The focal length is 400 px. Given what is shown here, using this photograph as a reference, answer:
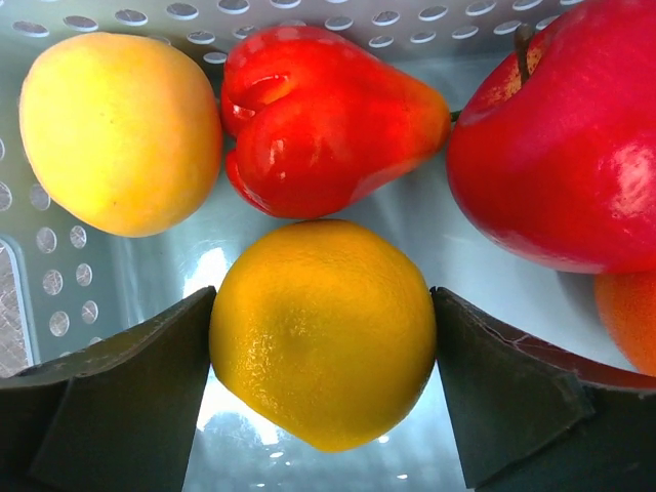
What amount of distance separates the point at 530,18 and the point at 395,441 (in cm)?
17.3

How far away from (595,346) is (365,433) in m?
0.121

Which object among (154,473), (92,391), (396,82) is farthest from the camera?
(396,82)

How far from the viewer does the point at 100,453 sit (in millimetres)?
73

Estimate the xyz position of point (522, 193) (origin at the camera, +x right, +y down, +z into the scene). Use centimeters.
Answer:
(5.3, -1.5, 10.9)

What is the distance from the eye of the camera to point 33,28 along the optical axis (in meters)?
0.115

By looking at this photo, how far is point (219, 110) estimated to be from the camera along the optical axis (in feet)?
0.436

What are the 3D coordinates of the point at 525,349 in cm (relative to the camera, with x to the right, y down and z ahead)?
(4.4, 2.3, 8.8)

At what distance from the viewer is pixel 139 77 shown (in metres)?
0.111

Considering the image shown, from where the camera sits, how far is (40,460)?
0.201 feet

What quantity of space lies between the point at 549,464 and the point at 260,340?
71 mm

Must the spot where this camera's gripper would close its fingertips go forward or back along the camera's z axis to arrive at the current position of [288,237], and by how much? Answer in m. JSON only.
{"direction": "back", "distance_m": 0.027}

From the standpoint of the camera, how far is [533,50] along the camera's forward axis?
4.24 inches

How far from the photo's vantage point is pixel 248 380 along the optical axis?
0.109m

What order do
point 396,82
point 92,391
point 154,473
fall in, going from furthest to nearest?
point 396,82 > point 154,473 > point 92,391

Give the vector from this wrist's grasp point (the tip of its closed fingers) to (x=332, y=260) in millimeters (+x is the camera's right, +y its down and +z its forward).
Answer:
(3, -13, -36)

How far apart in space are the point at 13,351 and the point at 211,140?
144 mm

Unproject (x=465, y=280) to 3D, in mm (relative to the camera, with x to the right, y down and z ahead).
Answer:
(59, 14, 170)

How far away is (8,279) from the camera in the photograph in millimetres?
178

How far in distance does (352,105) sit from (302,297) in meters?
0.054

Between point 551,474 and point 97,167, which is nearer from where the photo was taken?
point 551,474

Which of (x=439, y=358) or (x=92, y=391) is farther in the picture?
(x=439, y=358)

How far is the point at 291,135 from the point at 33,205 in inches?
3.63

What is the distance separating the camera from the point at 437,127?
0.423 ft

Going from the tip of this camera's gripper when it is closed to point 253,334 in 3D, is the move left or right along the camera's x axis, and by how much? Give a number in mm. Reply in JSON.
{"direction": "left", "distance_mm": 19}

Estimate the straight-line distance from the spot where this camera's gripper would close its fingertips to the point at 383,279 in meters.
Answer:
0.040

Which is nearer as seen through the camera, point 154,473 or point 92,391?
point 92,391
